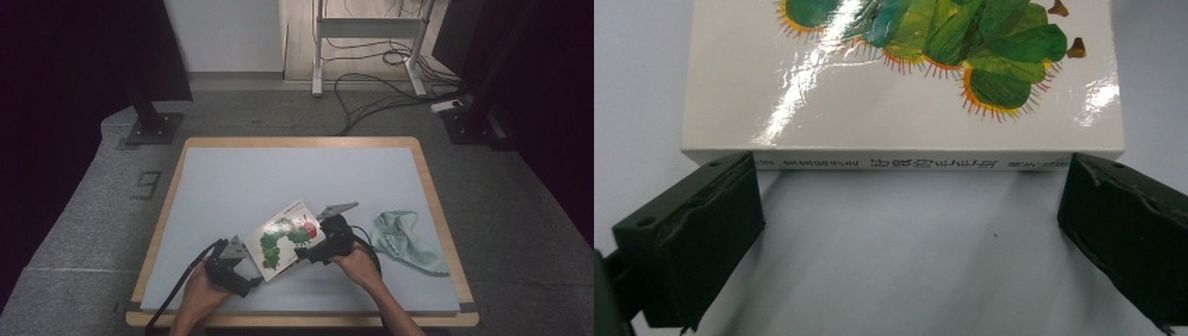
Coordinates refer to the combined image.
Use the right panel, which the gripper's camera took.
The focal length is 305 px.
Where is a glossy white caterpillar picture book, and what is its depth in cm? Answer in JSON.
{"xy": [902, 84], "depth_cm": 9.0}
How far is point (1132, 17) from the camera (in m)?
0.126
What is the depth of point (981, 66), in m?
0.090
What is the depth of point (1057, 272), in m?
0.088
